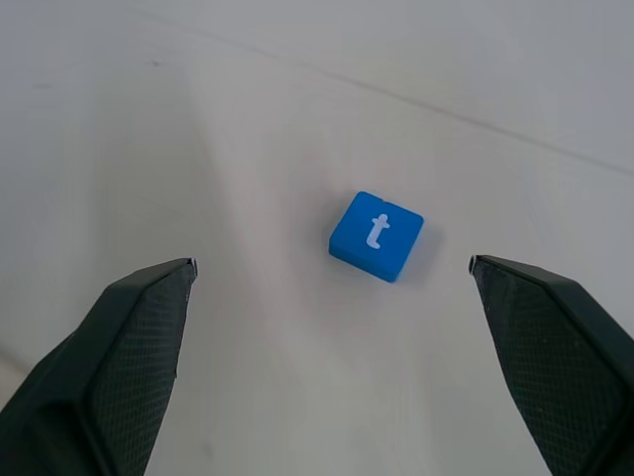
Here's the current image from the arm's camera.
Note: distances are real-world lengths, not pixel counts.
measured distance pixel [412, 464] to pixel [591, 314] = 3.5 inches
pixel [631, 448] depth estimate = 2.3 inches
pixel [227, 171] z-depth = 8.3 inches
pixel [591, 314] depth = 2.6 inches
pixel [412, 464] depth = 5.1 inches
